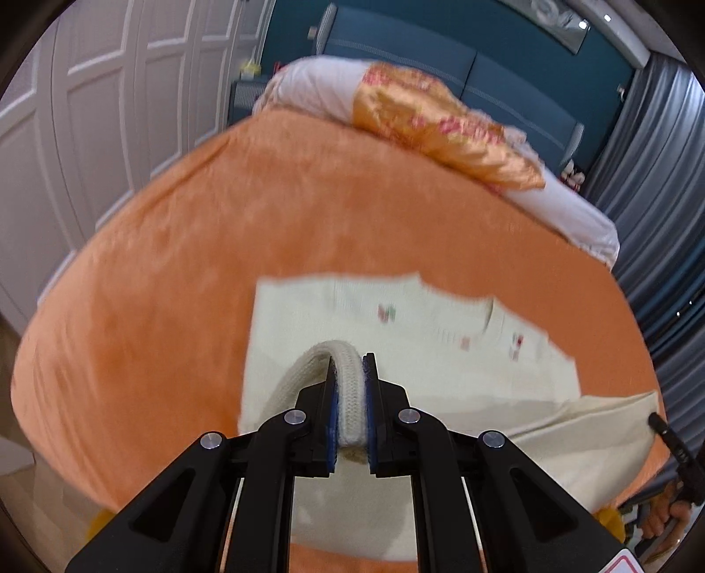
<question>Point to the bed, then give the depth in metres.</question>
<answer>(176, 247), 0.317 m</answer>
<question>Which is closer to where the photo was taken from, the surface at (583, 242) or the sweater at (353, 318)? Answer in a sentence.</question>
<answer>The nearer to the camera, of the surface at (583, 242) and the sweater at (353, 318), is the sweater at (353, 318).</answer>
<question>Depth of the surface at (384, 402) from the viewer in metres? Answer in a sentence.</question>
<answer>The surface at (384, 402) sits 0.089 m from the camera.</answer>
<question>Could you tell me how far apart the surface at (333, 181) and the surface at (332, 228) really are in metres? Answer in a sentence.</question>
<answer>The segment joining the surface at (333, 181) and the surface at (332, 228) has a length of 0.170 m.</answer>
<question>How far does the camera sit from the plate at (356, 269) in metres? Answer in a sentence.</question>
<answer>I can't answer that: there isn't a plate in the photo.</answer>
